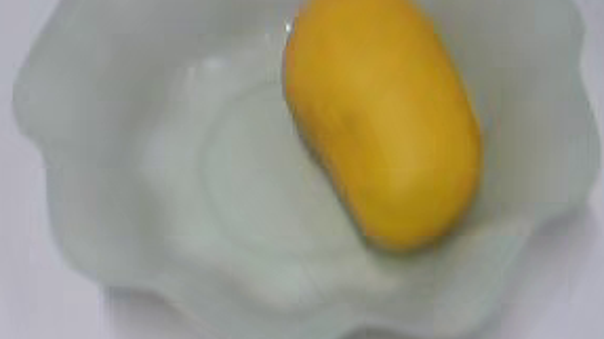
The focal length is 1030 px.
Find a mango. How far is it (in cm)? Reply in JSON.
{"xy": [379, 106], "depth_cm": 36.5}
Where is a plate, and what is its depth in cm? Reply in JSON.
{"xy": [188, 194], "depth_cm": 41.4}
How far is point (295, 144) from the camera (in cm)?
42.1
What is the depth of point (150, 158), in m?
0.415
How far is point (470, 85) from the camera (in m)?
0.406
